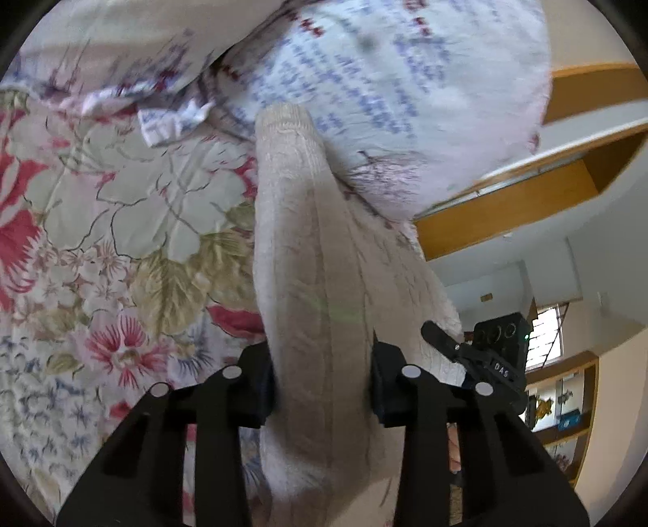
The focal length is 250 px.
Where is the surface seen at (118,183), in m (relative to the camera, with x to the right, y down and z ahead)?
(-0.100, -0.040, 0.087)

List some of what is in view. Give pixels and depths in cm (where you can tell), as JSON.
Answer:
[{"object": "floral bedspread", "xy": [122, 227], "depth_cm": 8.8}, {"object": "beige cable-knit sweater", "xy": [300, 251]}]

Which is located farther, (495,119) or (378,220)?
(378,220)

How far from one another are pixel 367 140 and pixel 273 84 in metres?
0.107

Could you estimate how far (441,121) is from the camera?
0.200 m

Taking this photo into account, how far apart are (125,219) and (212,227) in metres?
0.054

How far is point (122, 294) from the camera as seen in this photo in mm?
82

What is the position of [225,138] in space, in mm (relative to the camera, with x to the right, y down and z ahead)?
(-73, -95, 159)

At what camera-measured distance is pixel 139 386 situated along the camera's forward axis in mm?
75

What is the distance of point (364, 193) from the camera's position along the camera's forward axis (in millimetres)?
314

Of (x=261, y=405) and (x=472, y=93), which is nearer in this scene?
(x=261, y=405)

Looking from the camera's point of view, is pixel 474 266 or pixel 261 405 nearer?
pixel 261 405

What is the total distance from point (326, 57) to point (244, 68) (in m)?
0.060

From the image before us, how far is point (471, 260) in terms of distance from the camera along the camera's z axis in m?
3.223

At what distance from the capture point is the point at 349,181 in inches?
11.43

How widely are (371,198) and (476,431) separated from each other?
307 mm

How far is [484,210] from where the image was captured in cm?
135.4

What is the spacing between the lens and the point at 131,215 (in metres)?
0.093
